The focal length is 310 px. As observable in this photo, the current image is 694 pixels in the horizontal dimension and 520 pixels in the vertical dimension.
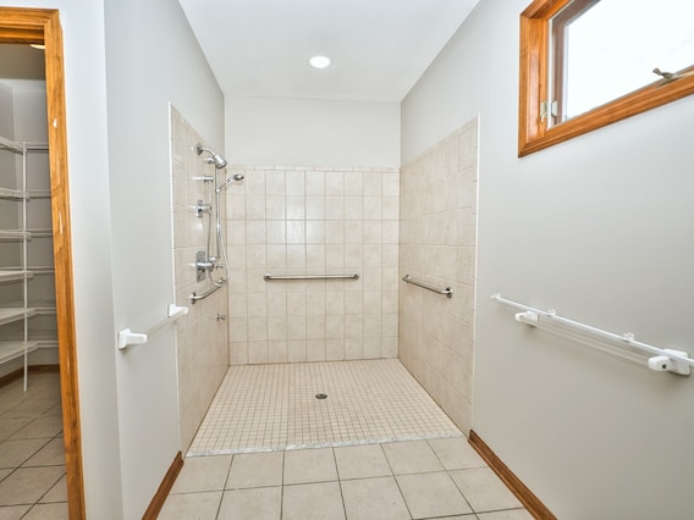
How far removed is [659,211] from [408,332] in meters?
2.19

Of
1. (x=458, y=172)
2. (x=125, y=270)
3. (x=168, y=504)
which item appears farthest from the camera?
(x=458, y=172)

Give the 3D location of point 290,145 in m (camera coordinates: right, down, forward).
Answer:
(-0.56, -1.10, 2.98)

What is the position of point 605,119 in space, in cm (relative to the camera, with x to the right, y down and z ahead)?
(86, -47, 109)

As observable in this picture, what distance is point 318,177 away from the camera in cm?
301

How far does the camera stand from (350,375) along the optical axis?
2844mm

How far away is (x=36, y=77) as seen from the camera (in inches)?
97.2

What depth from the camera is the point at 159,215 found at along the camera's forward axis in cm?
144

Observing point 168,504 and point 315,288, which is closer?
point 168,504

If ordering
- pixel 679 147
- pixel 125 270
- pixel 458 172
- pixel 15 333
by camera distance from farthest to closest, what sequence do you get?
pixel 15 333 > pixel 458 172 > pixel 125 270 > pixel 679 147

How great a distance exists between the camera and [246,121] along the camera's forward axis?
2.92 metres

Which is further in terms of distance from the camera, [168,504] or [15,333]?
[15,333]

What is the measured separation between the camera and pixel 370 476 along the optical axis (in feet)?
5.39

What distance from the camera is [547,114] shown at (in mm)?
1443

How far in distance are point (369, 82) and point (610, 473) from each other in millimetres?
2867

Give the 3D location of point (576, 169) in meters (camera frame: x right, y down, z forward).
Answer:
(0.86, -0.34, 1.22)

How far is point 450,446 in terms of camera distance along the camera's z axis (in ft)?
6.27

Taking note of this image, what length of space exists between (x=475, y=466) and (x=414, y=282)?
4.35 ft

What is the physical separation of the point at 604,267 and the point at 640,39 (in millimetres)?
770

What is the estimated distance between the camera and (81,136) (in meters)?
0.99

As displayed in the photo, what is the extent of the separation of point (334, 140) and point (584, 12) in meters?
2.06

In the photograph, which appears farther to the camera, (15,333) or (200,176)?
(15,333)

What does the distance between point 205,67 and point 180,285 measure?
5.57ft
